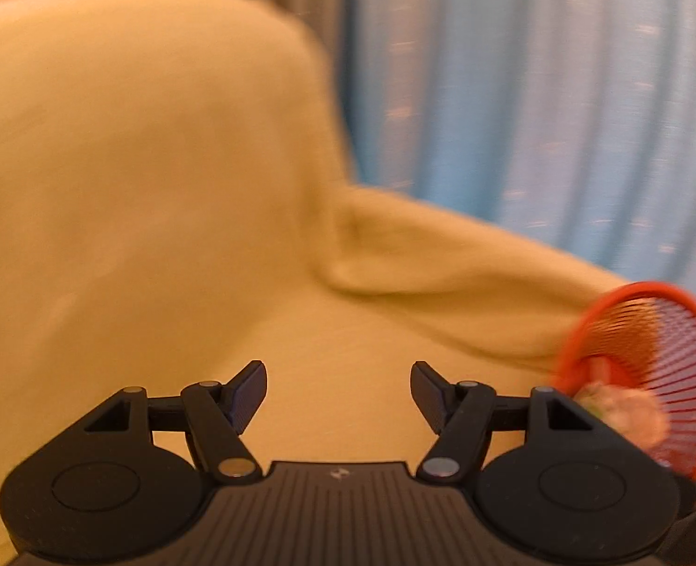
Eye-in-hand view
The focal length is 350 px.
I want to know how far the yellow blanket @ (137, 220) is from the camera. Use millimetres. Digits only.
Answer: 245
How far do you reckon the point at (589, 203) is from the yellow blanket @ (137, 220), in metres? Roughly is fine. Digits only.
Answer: 0.60
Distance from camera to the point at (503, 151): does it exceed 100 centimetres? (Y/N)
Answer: N
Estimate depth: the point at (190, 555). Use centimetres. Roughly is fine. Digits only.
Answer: 4
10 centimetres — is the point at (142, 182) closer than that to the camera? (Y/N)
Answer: N
